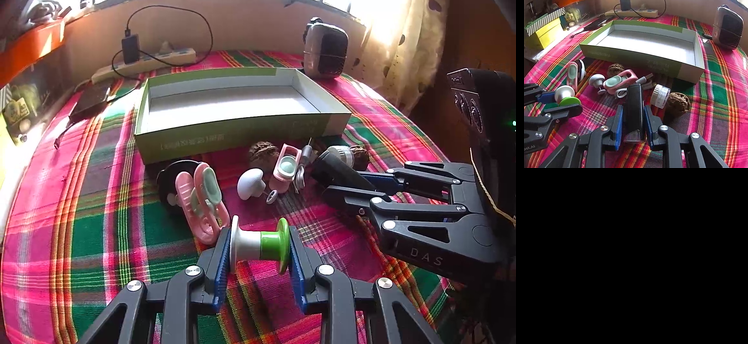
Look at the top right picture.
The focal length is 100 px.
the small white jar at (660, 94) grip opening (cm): 1.9
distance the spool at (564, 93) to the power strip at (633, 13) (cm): 43.6
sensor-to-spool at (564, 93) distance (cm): 12.1
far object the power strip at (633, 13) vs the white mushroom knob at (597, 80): power strip
